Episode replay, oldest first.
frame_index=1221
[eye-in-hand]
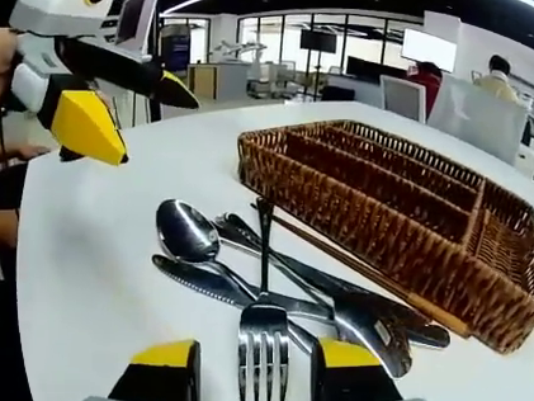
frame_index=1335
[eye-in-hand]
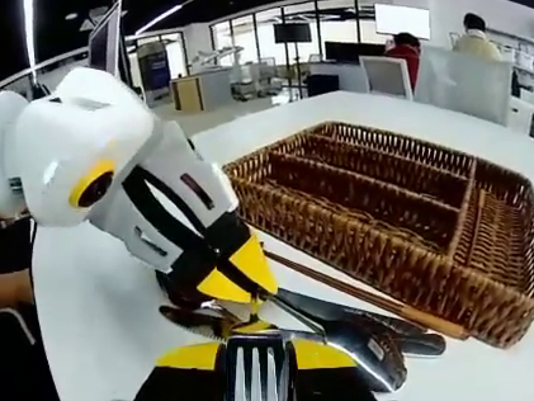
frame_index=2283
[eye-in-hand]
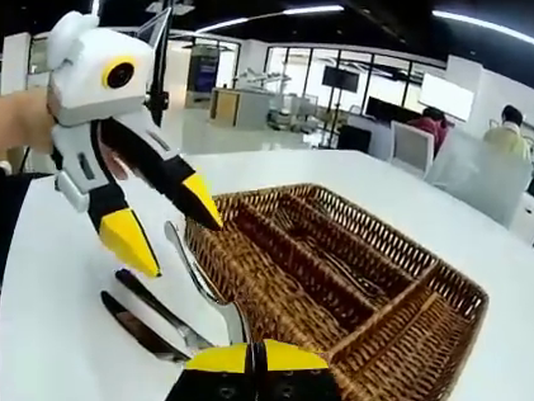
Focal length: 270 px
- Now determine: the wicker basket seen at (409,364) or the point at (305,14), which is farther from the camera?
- The point at (305,14).
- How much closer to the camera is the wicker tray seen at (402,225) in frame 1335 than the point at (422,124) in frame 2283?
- 1.552 m.
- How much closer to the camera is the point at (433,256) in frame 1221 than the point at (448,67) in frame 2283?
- 3.402 m.
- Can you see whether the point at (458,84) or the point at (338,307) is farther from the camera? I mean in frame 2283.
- The point at (458,84).
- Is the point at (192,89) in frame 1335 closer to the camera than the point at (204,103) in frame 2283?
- Yes.
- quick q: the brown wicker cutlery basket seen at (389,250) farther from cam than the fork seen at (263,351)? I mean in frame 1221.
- Yes.
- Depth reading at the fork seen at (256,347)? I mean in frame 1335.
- 0.112 m.
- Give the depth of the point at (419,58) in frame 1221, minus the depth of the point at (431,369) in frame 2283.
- 1.989 m.
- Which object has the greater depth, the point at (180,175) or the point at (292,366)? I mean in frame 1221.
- The point at (180,175).
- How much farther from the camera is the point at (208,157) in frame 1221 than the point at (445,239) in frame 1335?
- 0.155 m.
